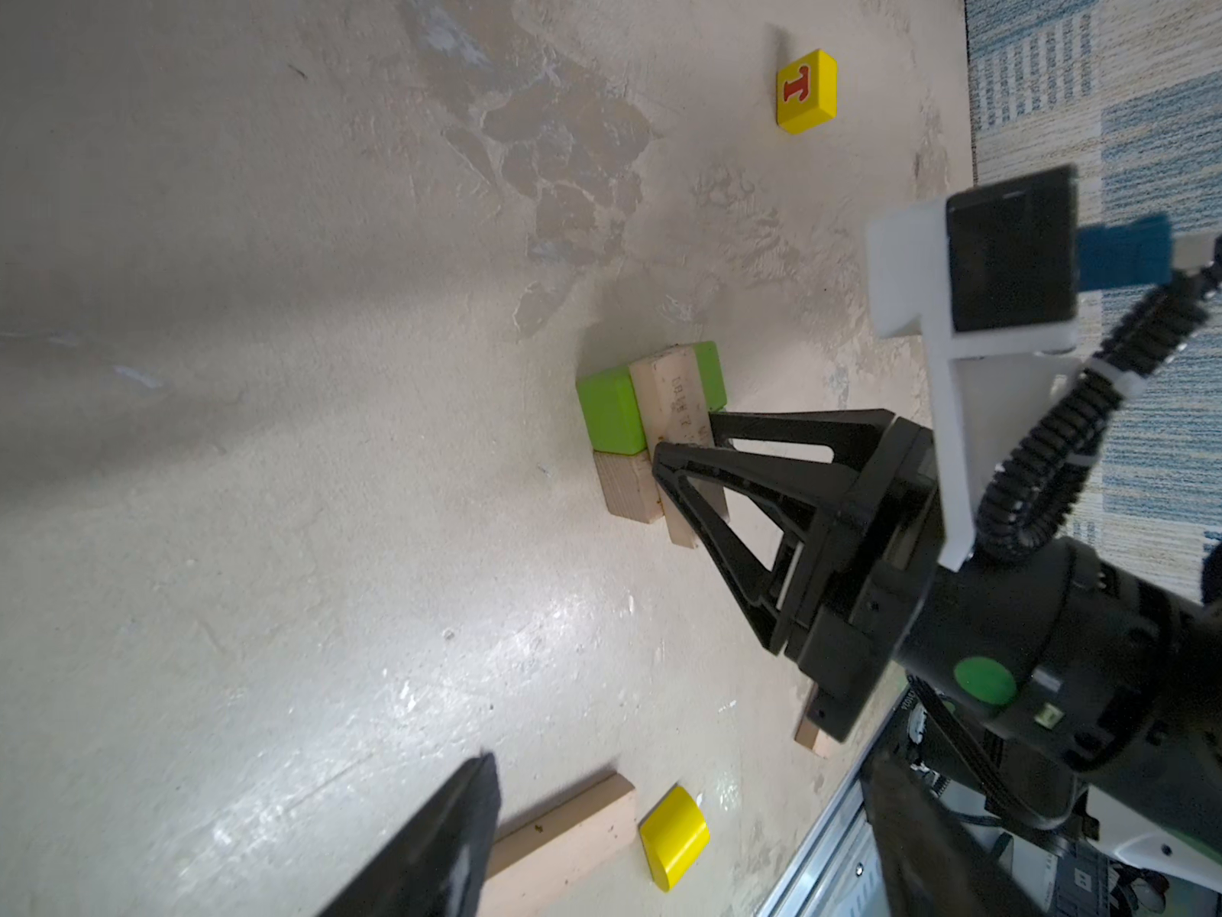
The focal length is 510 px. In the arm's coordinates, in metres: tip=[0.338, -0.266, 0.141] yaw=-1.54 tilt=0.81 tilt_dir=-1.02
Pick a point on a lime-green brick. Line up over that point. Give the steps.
Lime-green brick: at (605, 393)
Where the gripper would land: (442, 565)
Gap right in the image ≈ 0.060 m
Gap up in the image ≈ 0.058 m
Image right, in the arm's axes = (cos(yaw), sin(yaw)) = (cos(-1.54), sin(-1.54)) = (0.031, -1.000)
Image up, in the arm's axes = (-sin(yaw), cos(yaw)) = (1.000, 0.031)
Move = gap right × image right + gap up × image up = 0.060 × (0.031, -1.000) + 0.058 × (1.000, 0.031) = (0.060, -0.058) m
Target = tip + move = (0.338, -0.266) + (0.060, -0.058) = (0.398, -0.324) m
Distance to move = √(0.060² + (-0.058)²) = 0.083 m
Lined up before the move (within 0.02 m)? 0.083 ≥ 0.02, so no
